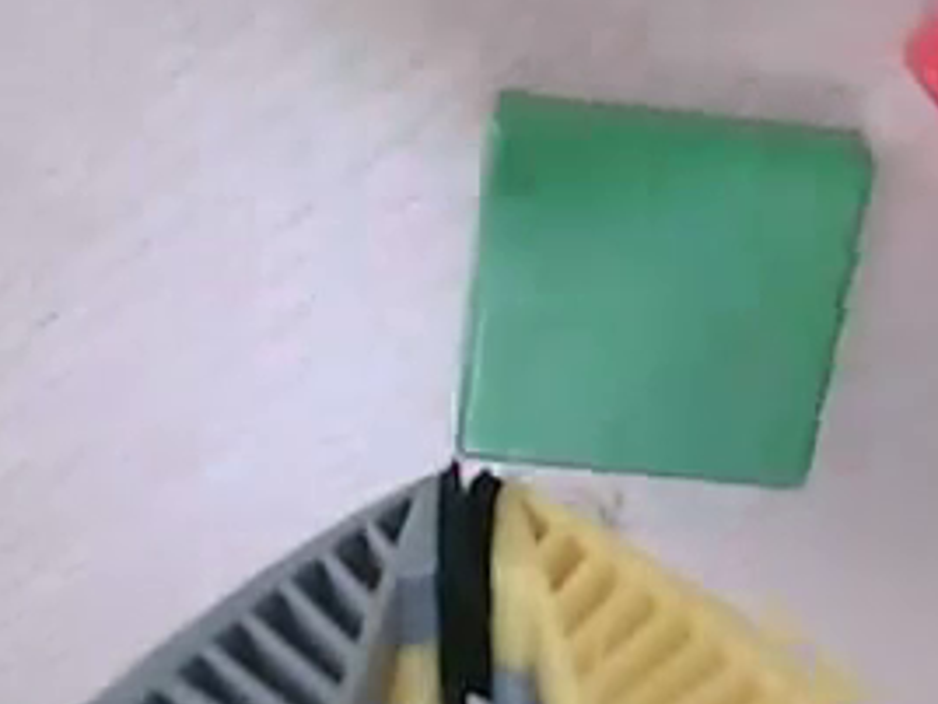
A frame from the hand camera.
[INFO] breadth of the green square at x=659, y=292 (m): 0.035
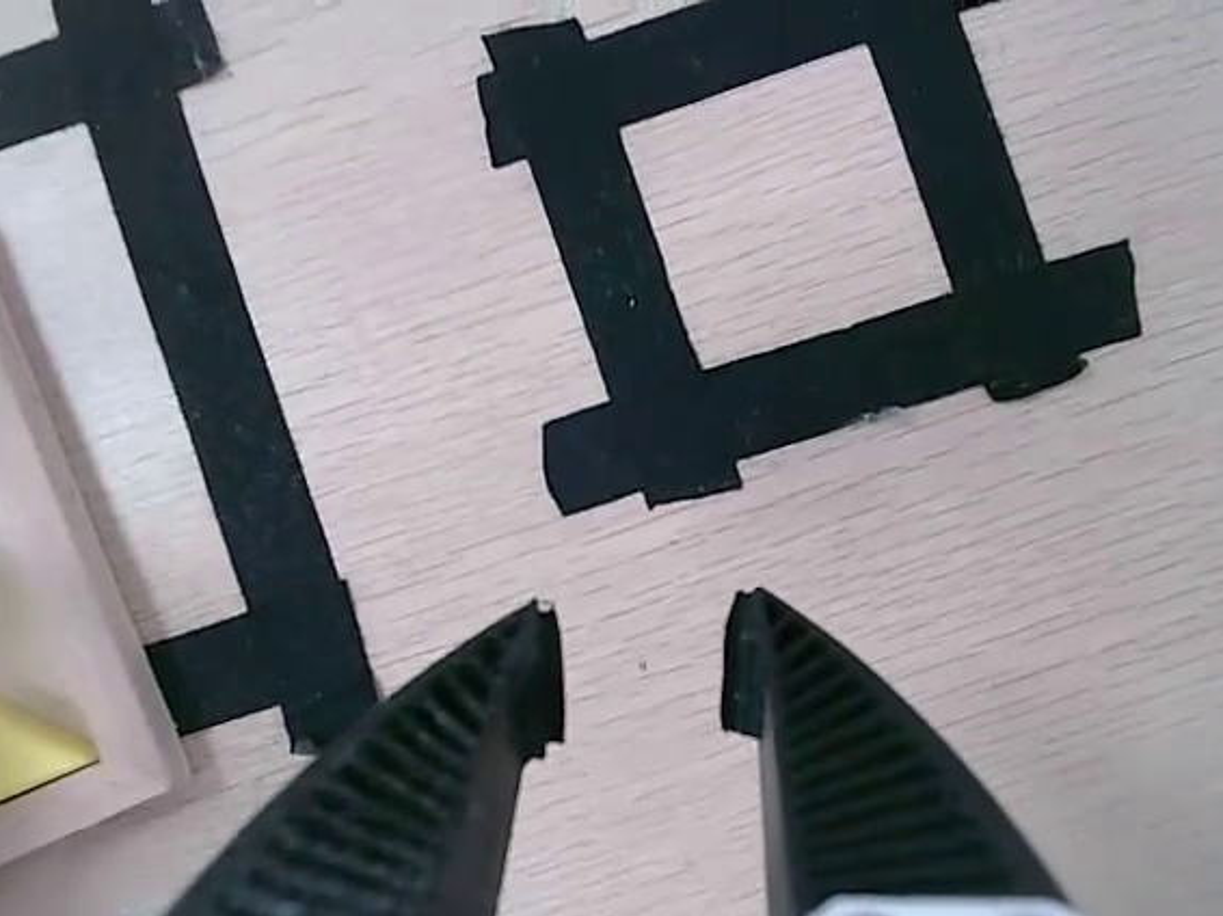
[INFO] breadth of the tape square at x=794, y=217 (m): 0.050
